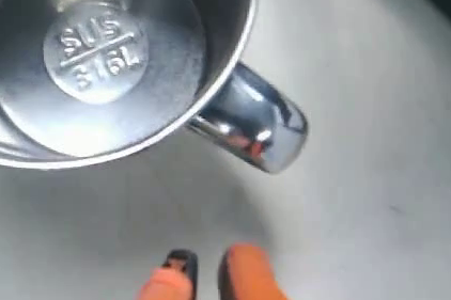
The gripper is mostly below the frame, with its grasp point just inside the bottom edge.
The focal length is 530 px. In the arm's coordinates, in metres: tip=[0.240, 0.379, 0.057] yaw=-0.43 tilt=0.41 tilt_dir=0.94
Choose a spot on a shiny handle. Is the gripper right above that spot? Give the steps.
Shiny handle: at (252, 121)
Going straight down, the gripper lands at: (195, 247)
Offset right in the picture ≈ 0.008 m
Offset up in the picture ≈ 0.039 m
Picture right, in the arm's axes = (cos(yaw), sin(yaw)) = (cos(-0.43), sin(-0.43)) = (0.909, -0.417)
Picture up, in the arm's axes = (-sin(yaw), cos(yaw)) = (0.417, 0.909)
Move = offset right × picture right + offset up × picture up = 0.008 × (0.909, -0.417) + 0.039 × (0.417, 0.909) = (0.024, 0.032) m
Goal = tip + move = (0.240, 0.379) + (0.024, 0.032) = (0.264, 0.411) m
Distance to move = √(0.024² + 0.032²) = 0.040 m
Lined up (within 0.02 m)? 0.040 ≥ 0.02, so no
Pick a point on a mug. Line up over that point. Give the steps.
Mug: at (48, 41)
Going straight down, the gripper lands at: (195, 247)
Offset right in the picture ≈ -0.051 m
Offset up in the picture ≈ 0.071 m
Picture right, in the arm's axes = (cos(yaw), sin(yaw)) = (cos(-0.43), sin(-0.43)) = (0.909, -0.417)
Picture up, in the arm's axes = (-sin(yaw), cos(yaw)) = (0.417, 0.909)
Move = offset right × picture right + offset up × picture up = -0.051 × (0.909, -0.417) + 0.071 × (0.417, 0.909) = (-0.017, 0.086) m
Goal = tip + move = (0.240, 0.379) + (-0.017, 0.086) = (0.223, 0.465) m
Distance to move = √((-0.017)² + 0.086²) = 0.088 m
Lined up before moving (within 0.02 m)? 0.088 ≥ 0.02, so no
